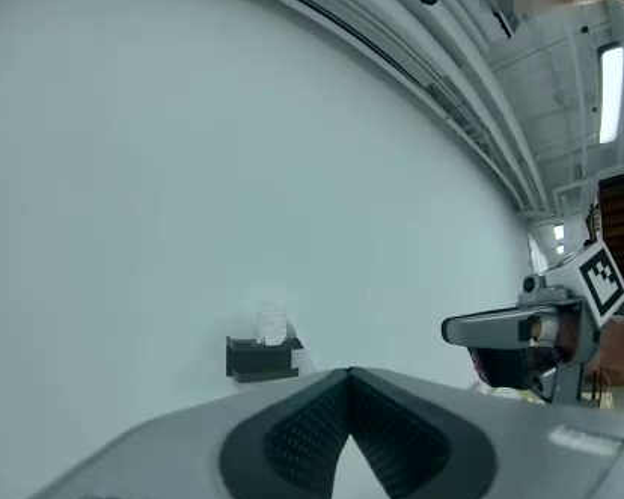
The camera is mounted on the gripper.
Between the holder @ [263, 358] and the surface at [250, 137], how much farther out is the latter, in centimetres? Reply in plain English.
Just about 17.8 cm.

I'm trying to figure out if the surface at [318, 127] or the surface at [374, 146] is closer to the camera. Which? Reply in plain English.
Pretty sure it's the surface at [318, 127].

How far does the surface at [431, 207] lie from the point of view of this shot, in centimetres? Reply in plain English.
About 112.8 cm.

distance from camera to the surface at [184, 338], in centimetres? Reply in plain English.
Its depth is about 46.0 cm.

Which one is less deep in the scene, the surface at [327, 300] or the surface at [439, 344]? Reply in plain English.
Looks like the surface at [327, 300].

